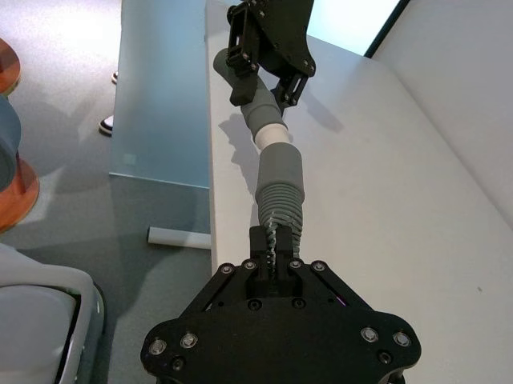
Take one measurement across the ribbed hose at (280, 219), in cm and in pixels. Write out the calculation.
Actual size ≈ 2.4 cm
Edge pixels: (259, 219), (302, 220)
Size in the image = √((302 − 259)² + (220 − 219)²) = 43 px
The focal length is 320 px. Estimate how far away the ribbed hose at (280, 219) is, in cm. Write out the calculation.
Distance = focal length × actual size / size in the image = 320 × 2.4 / 43 = 17.9 cm
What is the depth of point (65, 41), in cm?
216.2
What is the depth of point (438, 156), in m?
0.608
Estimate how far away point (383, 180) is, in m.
0.483
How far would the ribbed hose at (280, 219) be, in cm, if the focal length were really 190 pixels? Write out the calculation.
Distance = focal length × actual size / size in the image = 190 × 2.4 / 43 = 10.6 cm
